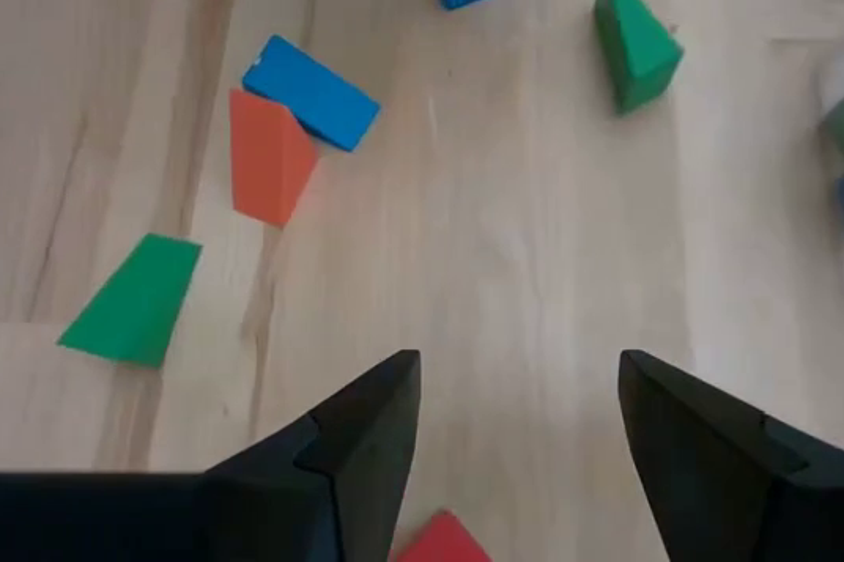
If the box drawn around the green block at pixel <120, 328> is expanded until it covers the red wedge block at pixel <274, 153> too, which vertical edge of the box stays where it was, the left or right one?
left
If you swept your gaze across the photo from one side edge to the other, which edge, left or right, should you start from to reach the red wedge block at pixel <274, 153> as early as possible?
left
